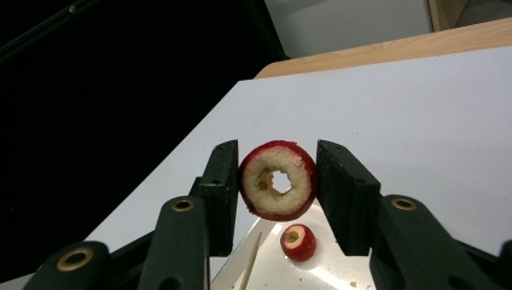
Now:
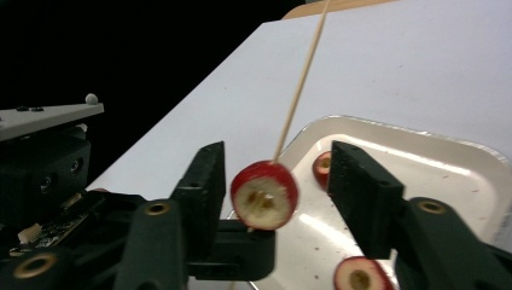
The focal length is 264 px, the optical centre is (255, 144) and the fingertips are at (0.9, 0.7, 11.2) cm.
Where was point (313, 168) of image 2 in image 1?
[281, 242]
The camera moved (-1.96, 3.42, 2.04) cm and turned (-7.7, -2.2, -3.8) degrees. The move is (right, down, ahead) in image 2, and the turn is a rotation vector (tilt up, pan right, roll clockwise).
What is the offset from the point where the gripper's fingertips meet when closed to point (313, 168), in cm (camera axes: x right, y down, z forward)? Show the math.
In image 1: (281, 242)
Lens distortion: small
Corrected for the turn = (281, 242) rotated by (7.7, 2.2, 3.8) degrees = (285, 205)
Parallax in y = 205 - 168 = 37 px
Pixels from centre = 205 - 144 = 61 px
Depth = (focal length * move down - pixels from centre * move ahead) / parallax = (264 * 3.42 - 61 * 2.04) / 37 = (902.88 - 124.44) / 37 = 778.44 / 37 = 21.0 cm
Right of the camera = (x - centre x) * depth / focal length = (313 - 255) * 21.0 / 264 = 4.6 cm
Down from the camera = (y - centre y) * depth / focal length = (168 - 144) * 21.0 / 264 = 1.9 cm
Offset = (right, down, depth) - fingertips = (4.6, 1.9, 21.0) - (0.9, 0.7, 11.2) = (3.7, 1.2, 9.8) cm
Between the fingers? no
